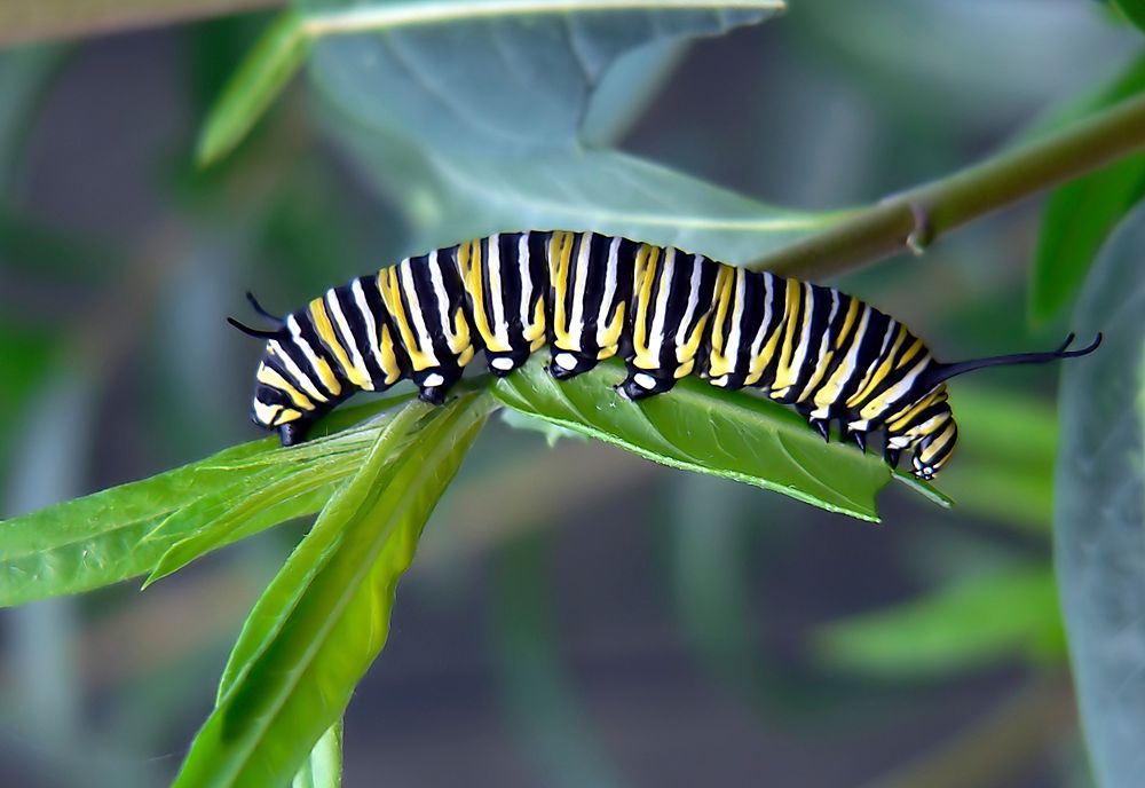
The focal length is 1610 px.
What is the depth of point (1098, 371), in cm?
10.9
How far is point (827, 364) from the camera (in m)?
0.117
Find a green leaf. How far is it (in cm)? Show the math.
Position in the image: (709, 434)
Endpoints: (499, 379), (942, 499)
Span in pixels = √((942 - 499)² + (499 - 379)²) = 459 px
Actual span ≈ 2.8 cm
Distance from the camera = focal length · actual span / span in pixels = 1610 · 2.8 / 459 = 9.8 cm
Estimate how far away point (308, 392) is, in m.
0.117
